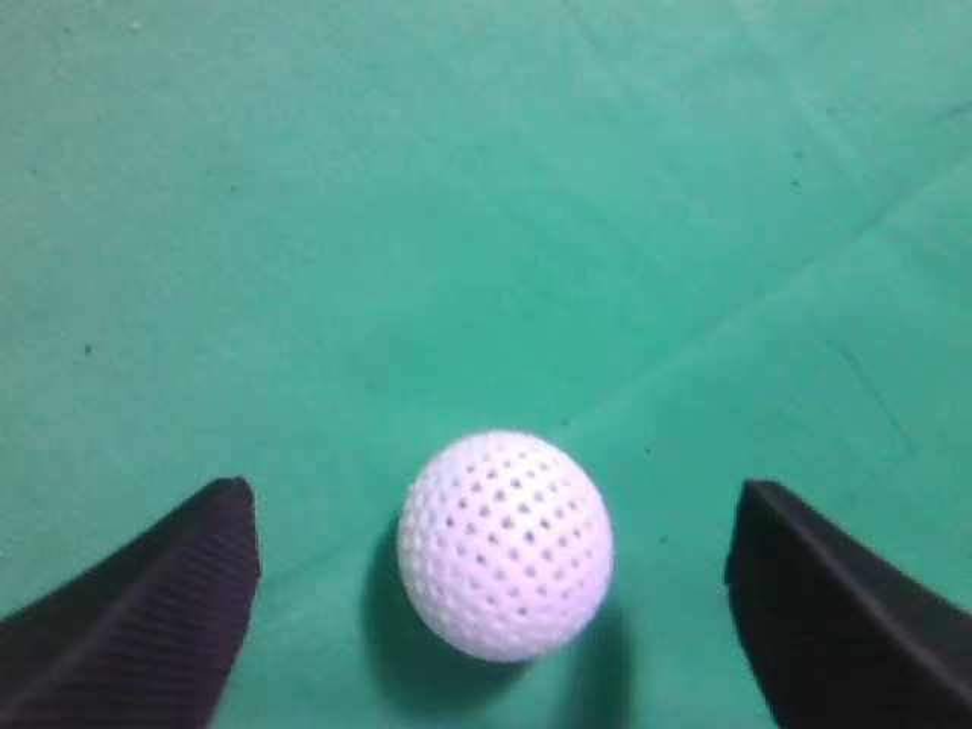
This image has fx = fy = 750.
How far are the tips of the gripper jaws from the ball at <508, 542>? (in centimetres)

0.3 cm from the fingertips.

